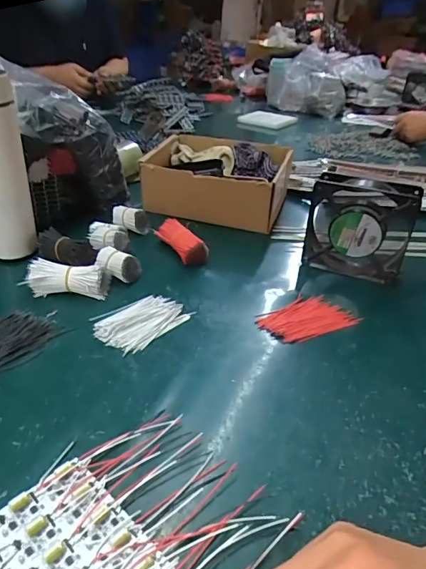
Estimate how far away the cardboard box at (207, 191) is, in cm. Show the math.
Edges: (140, 169), (286, 192)
Actual span: about 24.8 cm
Span in the image = sqrt((286 - 140)^2 + (192 - 169)^2) = 148 px
Focal length: about 420 px
Depth = focal length * actual span / span in the image = 420 * 24.8 / 148 = 70.4 cm
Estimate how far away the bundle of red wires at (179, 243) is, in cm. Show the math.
Edges: (163, 222), (204, 263)
Actual span: about 8.1 cm
Span in the image = sqrt((204 - 163)^2 + (263 - 222)^2) = 58 px
Depth = focal length * actual span / span in the image = 420 * 8.1 / 58 = 58.7 cm
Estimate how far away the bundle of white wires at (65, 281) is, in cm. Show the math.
Edges: (25, 276), (109, 286)
Actual span: about 10.2 cm
Span in the image = sqrt((109 - 25)^2 + (286 - 276)^2) = 85 px
Depth = focal length * actual span / span in the image = 420 * 10.2 / 85 = 50.4 cm
